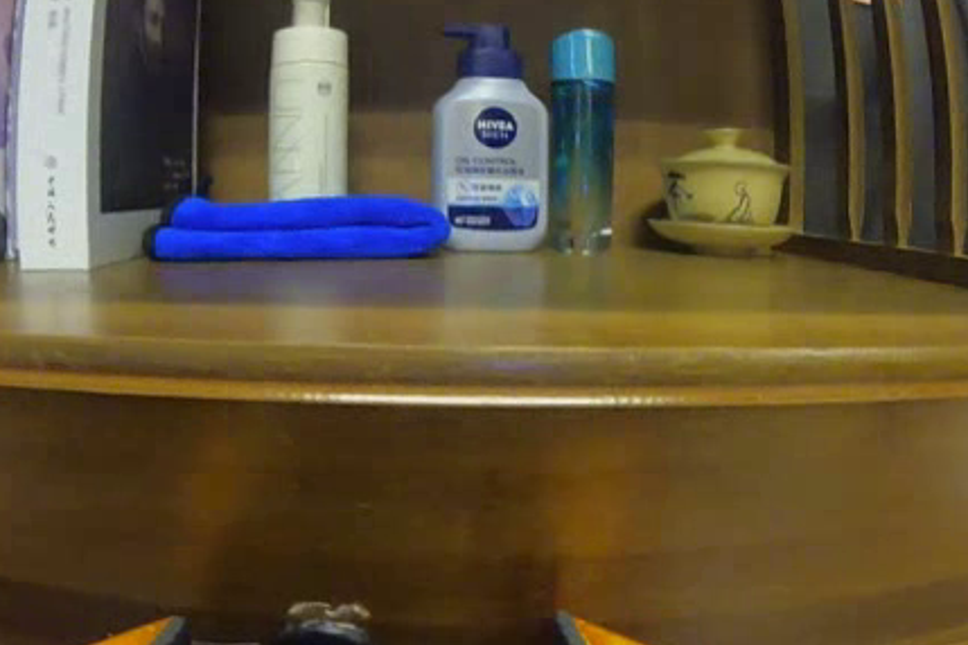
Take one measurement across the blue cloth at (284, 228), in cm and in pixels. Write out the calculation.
True size ≈ 13.9 cm
Edges: (156, 228), (447, 228)
Apparent size = 447 - 156 = 291 px
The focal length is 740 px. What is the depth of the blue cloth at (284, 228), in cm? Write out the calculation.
Depth = focal length * true size / apparent size = 740 * 13.9 / 291 = 35.3 cm
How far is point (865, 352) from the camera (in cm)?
13.7
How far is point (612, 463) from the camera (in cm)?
13.5
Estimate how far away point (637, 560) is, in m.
0.139
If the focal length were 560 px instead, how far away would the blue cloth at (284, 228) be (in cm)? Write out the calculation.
Depth = focal length * true size / apparent size = 560 * 13.9 / 291 = 26.7 cm
